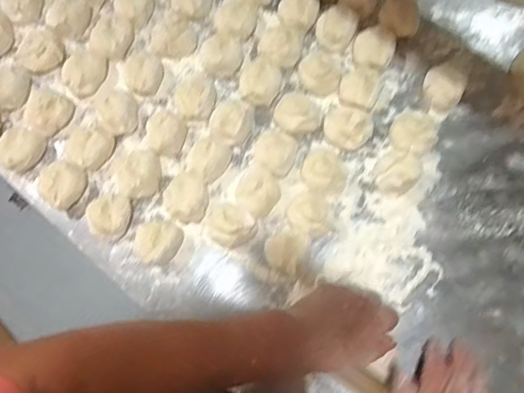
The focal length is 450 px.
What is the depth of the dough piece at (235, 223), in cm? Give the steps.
Edge pixels: (205, 225), (258, 225)
Physical span: about 5.9 cm
Span in pixels = 258 - 205 = 53 px
Distance = focal length * physical span / span in pixels = 450 * 5.9 / 53 = 50.1 cm
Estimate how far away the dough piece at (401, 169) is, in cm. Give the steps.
Edge pixels: (373, 171), (422, 171)
Physical span: about 5.6 cm
Span in pixels = 422 - 373 = 49 px
Distance = focal length * physical span / span in pixels = 450 * 5.6 / 49 = 51.4 cm
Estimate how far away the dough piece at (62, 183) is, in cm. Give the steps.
Edge pixels: (62, 160), (62, 210)
Physical span: about 5.9 cm
Span in pixels = 210 - 160 = 50 px
Distance = focal length * physical span / span in pixels = 450 * 5.9 / 50 = 53.1 cm
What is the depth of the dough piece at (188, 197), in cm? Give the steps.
Edge pixels: (186, 171), (186, 223)
Physical span: about 6.1 cm
Span in pixels = 223 - 171 = 52 px
Distance = focal length * physical span / span in pixels = 450 * 6.1 / 52 = 52.8 cm
